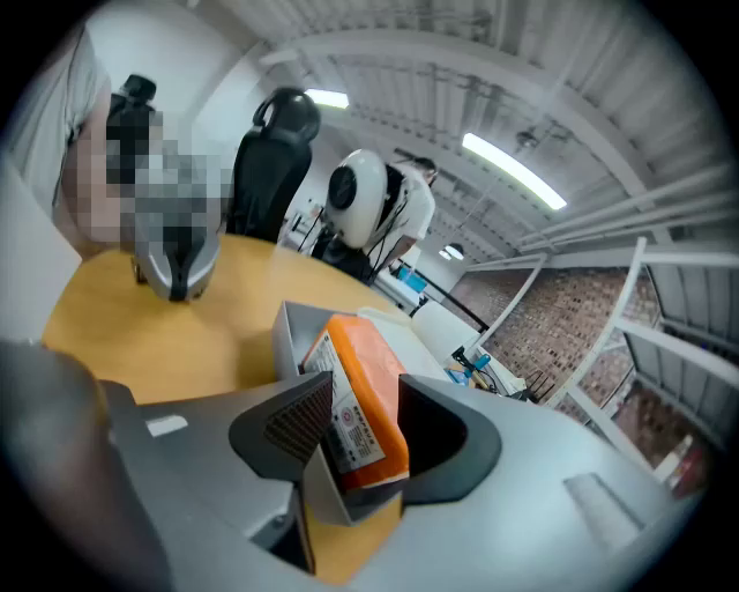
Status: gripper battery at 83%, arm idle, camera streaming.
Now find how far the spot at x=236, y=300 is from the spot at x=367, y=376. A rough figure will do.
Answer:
9 inches
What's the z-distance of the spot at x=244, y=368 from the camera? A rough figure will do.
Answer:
6 inches
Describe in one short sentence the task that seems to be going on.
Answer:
A gripper is picking up or placing an orange and white packet at a small grey box.
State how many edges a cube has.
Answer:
12 edges
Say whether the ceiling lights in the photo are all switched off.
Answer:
No, they are lit.
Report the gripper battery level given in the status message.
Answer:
83%
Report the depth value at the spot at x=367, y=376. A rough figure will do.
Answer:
5 inches
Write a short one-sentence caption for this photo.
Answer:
A gripper's jaws close around an orange and white packet over a wooden table in a workshop-like room.
